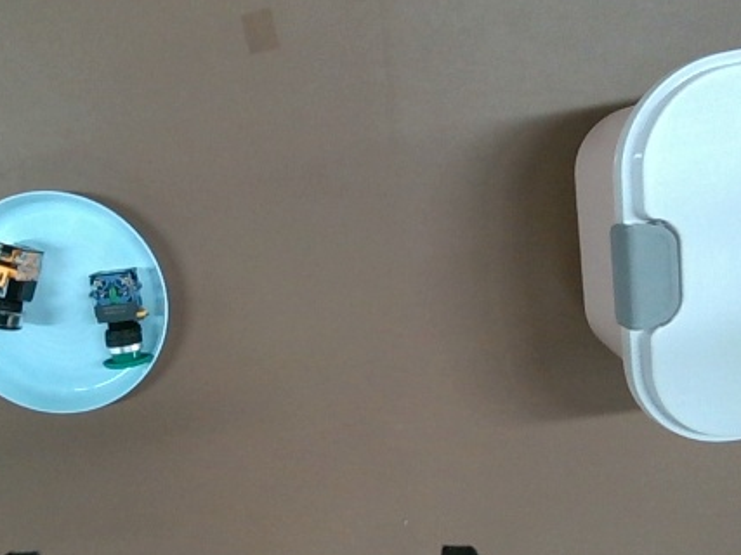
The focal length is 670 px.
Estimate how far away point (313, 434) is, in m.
0.579
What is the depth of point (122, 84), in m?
0.517
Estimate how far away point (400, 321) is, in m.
0.556
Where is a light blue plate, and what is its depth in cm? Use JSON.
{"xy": [45, 368], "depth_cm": 56.7}
